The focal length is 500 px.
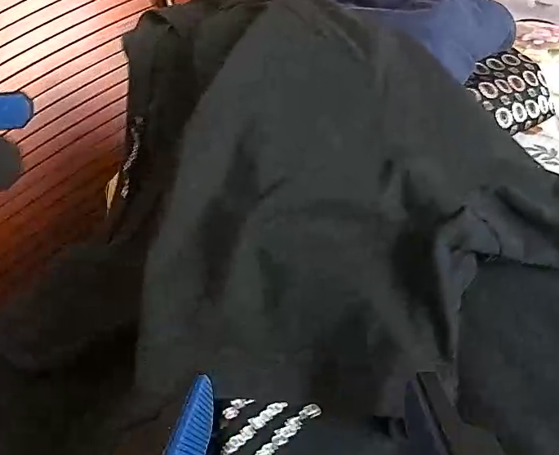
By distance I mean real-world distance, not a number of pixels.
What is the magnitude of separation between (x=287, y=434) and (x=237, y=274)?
69mm

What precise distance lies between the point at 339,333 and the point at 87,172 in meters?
0.705

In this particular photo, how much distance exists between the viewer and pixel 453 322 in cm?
18.4

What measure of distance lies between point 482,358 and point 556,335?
3.4cm

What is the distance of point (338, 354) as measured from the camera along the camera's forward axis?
187 mm

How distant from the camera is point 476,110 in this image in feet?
0.776

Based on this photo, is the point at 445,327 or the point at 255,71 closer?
the point at 445,327

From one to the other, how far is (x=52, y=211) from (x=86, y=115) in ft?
0.536

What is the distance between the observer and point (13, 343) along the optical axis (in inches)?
11.17

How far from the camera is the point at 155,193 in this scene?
0.312 m

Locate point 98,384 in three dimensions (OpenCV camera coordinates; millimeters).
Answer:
(-93, 78, 239)

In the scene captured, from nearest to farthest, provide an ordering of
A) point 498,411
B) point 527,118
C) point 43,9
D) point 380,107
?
point 498,411 < point 380,107 < point 527,118 < point 43,9

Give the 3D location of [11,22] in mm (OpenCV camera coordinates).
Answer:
(-390, -300, 625)

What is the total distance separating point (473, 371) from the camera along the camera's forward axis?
0.619 ft

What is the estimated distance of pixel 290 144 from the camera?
0.223 m

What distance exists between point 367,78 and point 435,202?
0.071 metres

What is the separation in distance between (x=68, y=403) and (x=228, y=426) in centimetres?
11.0

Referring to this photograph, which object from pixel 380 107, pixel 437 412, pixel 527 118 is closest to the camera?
pixel 437 412

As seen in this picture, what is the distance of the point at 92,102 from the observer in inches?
29.83

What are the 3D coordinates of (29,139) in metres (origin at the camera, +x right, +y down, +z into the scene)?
(-0.384, -0.139, 0.712)

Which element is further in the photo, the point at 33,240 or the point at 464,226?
the point at 33,240

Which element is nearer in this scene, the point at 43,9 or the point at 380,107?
the point at 380,107

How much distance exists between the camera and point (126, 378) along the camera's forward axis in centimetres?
23.2
